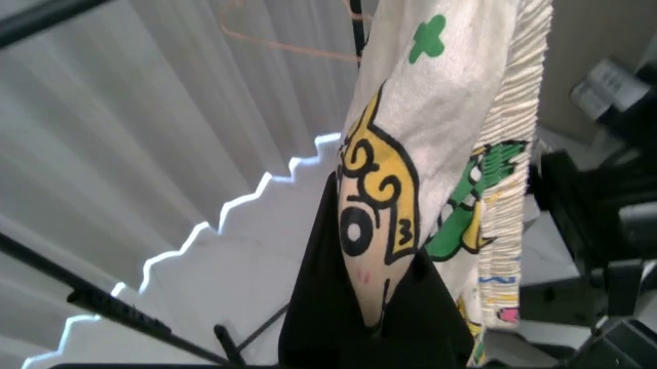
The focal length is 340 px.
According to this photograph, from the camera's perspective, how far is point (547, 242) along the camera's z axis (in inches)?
47.44

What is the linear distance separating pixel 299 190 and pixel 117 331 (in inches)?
36.59

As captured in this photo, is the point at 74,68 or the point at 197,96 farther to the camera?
the point at 197,96

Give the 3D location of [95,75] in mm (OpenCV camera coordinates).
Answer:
(-631, -302, 900)

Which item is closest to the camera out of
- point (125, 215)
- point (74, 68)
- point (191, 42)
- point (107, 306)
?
point (107, 306)

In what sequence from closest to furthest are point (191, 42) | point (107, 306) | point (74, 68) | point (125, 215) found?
point (107, 306) < point (74, 68) < point (191, 42) < point (125, 215)

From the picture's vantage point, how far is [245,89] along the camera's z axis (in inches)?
47.75

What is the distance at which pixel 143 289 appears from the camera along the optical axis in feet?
4.523

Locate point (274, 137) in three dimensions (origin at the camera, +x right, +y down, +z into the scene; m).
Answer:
(-0.223, -0.203, 1.417)

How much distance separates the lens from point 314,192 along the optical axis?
1556mm

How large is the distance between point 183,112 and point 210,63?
0.188 m

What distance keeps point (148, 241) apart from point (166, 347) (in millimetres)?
406

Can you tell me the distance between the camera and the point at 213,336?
122.9 cm

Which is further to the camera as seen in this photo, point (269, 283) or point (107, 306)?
point (269, 283)

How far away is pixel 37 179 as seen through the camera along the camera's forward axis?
94.5 cm

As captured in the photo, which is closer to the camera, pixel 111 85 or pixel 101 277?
pixel 111 85

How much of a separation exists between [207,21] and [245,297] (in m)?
0.986

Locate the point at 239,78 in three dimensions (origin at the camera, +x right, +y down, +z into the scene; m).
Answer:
(-0.310, -0.381, 1.179)

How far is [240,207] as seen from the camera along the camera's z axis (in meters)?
1.525

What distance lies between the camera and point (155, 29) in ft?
3.052

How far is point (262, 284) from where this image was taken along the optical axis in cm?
132.4

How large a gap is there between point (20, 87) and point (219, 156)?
60.1 cm

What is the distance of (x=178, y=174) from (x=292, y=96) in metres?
0.537
